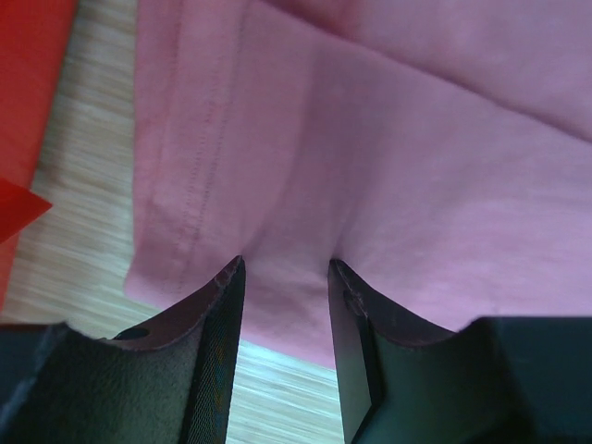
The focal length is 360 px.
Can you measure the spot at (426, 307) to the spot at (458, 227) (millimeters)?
43

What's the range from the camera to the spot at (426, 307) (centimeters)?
16.0

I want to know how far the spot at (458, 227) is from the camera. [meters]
0.137

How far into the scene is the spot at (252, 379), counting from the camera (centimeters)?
20.4

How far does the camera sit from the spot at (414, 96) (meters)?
0.116

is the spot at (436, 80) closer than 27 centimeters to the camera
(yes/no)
Yes

